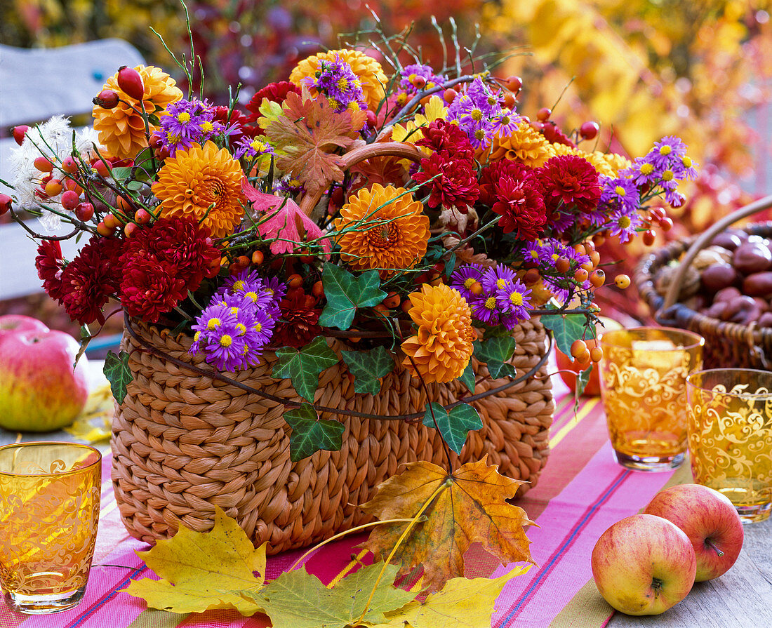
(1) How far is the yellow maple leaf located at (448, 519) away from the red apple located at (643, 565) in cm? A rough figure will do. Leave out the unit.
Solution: 13
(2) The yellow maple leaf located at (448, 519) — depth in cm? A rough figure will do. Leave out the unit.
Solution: 82
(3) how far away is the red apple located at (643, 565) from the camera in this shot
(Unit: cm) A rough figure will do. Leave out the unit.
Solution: 77
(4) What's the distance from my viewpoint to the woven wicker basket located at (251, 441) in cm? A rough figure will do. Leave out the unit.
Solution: 82
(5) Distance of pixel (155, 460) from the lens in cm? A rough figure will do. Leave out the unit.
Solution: 82
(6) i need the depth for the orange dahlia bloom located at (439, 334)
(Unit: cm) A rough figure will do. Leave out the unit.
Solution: 78
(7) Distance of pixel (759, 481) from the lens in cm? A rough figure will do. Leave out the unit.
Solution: 91
